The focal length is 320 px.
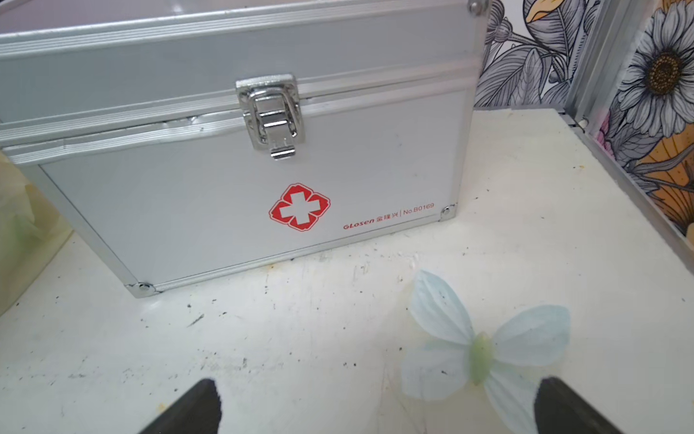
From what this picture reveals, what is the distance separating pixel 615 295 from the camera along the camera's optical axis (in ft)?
0.69

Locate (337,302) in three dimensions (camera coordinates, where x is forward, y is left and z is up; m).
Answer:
(0.229, 0.005, -0.056)

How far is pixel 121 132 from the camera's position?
0.565 feet

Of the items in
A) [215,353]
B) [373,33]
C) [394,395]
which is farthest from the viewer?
[215,353]

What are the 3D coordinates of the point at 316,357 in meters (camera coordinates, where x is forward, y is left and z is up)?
(0.205, 0.018, -0.082)

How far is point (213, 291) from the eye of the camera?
0.812 feet

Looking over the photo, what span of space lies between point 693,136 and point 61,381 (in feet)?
1.75

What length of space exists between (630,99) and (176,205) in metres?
0.47

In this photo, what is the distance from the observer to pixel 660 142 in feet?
1.02

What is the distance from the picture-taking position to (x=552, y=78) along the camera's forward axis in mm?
403

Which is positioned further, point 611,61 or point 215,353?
point 611,61

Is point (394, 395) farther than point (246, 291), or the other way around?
point (246, 291)

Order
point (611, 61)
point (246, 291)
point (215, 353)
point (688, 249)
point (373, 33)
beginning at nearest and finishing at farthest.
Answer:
1. point (373, 33)
2. point (215, 353)
3. point (246, 291)
4. point (688, 249)
5. point (611, 61)

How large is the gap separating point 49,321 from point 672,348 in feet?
1.35

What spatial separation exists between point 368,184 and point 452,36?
100mm

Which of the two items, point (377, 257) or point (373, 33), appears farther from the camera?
point (377, 257)

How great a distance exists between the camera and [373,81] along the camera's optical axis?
18.0 centimetres

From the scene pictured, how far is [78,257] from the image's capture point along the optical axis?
0.942ft

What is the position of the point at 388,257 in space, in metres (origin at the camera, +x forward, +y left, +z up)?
(0.251, -0.033, -0.030)

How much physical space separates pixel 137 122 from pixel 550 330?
0.857 feet

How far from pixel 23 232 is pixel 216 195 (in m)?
0.18

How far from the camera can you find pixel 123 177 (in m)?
0.19

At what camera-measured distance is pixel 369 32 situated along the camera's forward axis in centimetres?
16.4
